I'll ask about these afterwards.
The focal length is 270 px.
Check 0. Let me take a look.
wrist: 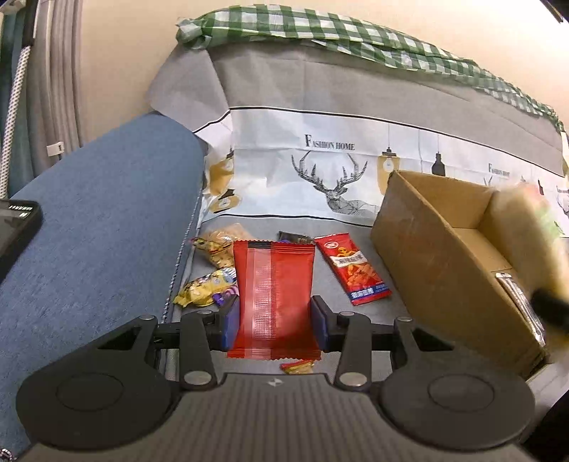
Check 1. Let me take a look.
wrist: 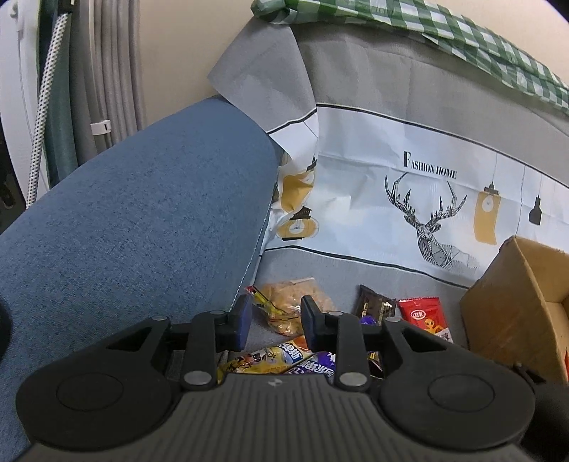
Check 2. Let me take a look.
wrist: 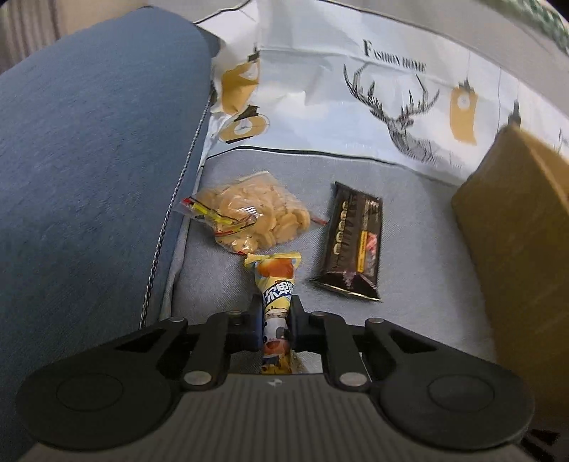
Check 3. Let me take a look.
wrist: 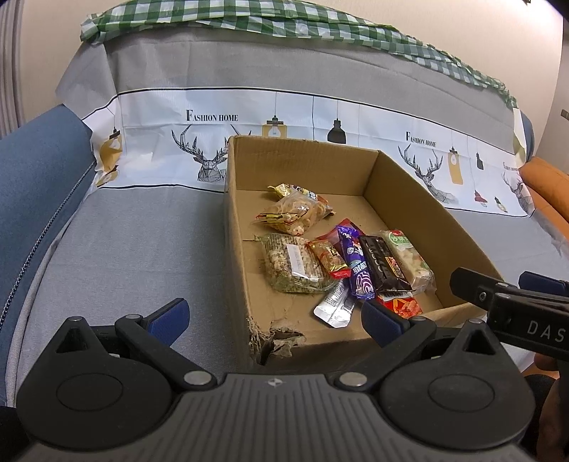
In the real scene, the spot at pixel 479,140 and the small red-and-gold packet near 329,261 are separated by 0.956m, point to point.
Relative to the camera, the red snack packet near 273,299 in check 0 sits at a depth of 0.146m.
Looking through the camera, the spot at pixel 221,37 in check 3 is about 0.482m away.
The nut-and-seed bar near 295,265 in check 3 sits 0.297m from the camera.
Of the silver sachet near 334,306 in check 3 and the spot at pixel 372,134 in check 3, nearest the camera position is the silver sachet near 334,306 in check 3.
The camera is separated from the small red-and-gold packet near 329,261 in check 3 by 0.298m.
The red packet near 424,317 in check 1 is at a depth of 0.281m.
